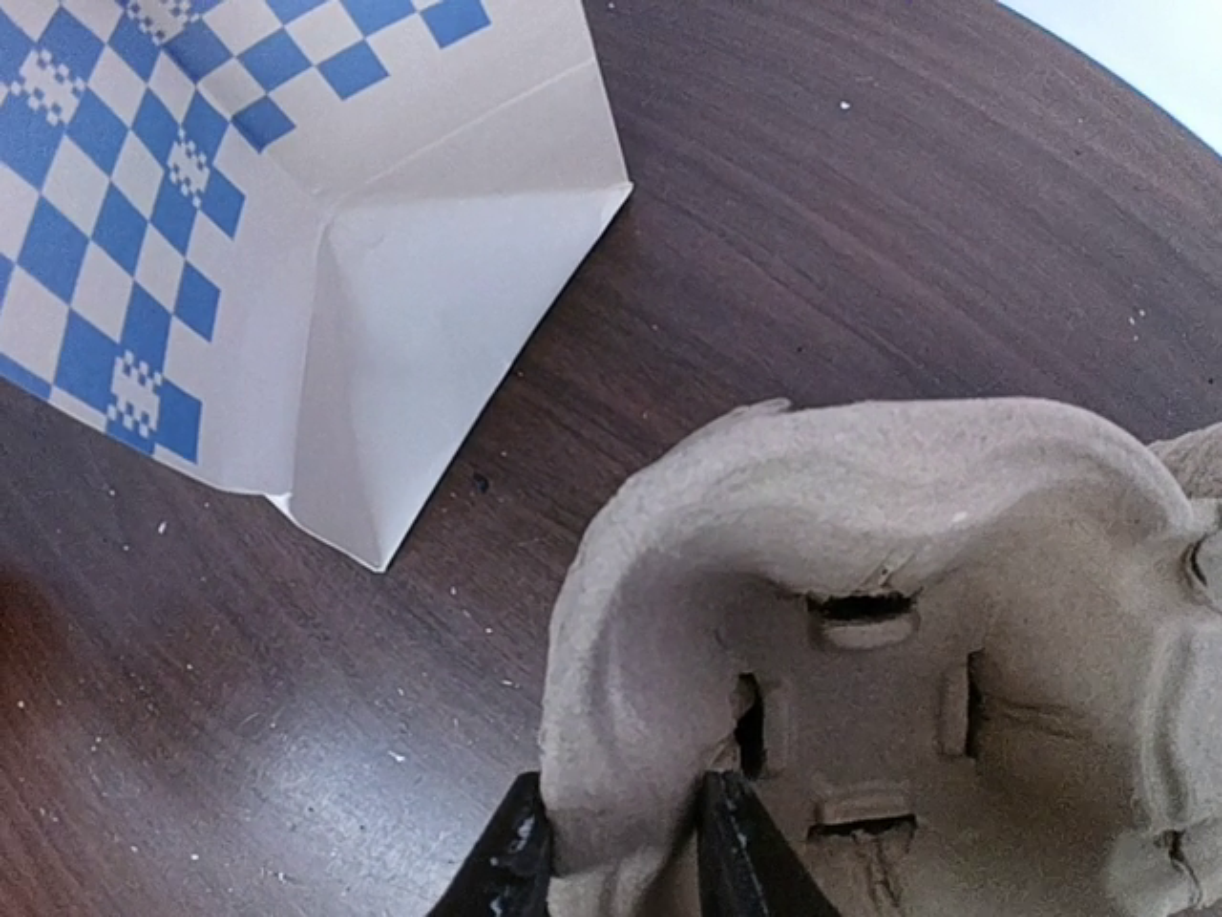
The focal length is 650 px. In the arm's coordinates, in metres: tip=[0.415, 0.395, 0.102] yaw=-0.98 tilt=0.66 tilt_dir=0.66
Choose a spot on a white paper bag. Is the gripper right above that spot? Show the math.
White paper bag: pixel (294, 220)
Going straight down, the gripper lands at: (630, 802)
Offset right in the image: about -0.074 m
Offset up in the image: about 0.114 m
Image right, in the arm's axes = (cos(yaw), sin(yaw)) = (cos(-0.98), sin(-0.98)) = (0.557, -0.830)
Image up, in the arm's axes = (-sin(yaw), cos(yaw)) = (0.830, 0.557)
Move = offset right * image right + offset up * image up = -0.074 * (0.557, -0.830) + 0.114 * (0.830, 0.557) = (0.053, 0.125) m
Target = tip + move = (0.415, 0.395) + (0.053, 0.125) = (0.468, 0.520) m
Distance to move = sqrt(0.053^2 + 0.125^2) = 0.136 m
Lined up (within 0.02 m)? 0.136 >= 0.02, so no
